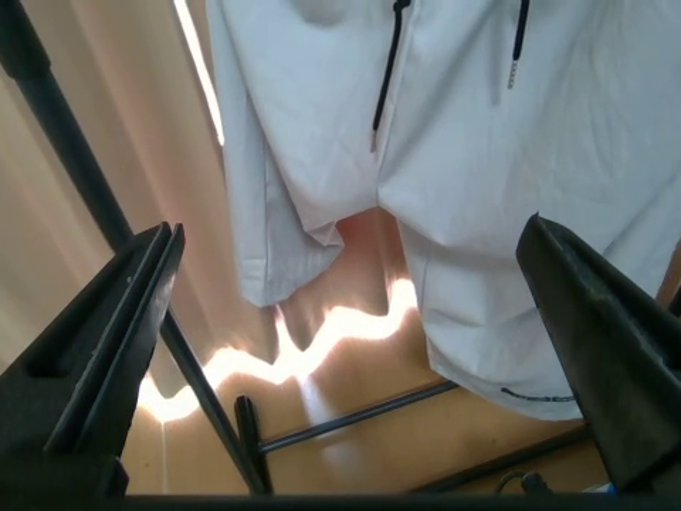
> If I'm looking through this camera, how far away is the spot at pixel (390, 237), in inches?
33.8 in.
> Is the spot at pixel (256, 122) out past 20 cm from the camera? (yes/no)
Yes.
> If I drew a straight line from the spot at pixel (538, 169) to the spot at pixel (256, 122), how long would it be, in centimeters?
25.8 cm.
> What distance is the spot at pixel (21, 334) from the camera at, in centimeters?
73.3 cm.
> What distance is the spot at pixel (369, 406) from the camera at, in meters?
0.895 m.
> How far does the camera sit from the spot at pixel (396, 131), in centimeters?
39.9 cm.
